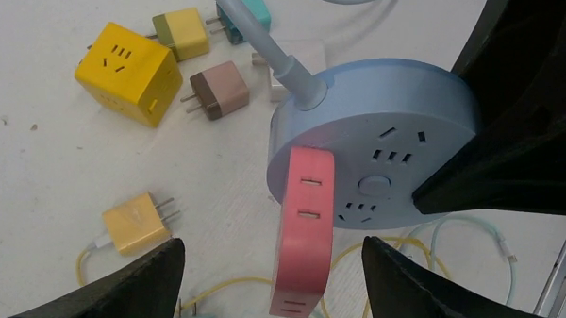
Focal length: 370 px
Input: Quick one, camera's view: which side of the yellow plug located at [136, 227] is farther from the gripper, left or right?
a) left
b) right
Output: a
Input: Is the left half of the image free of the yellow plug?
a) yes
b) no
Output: b
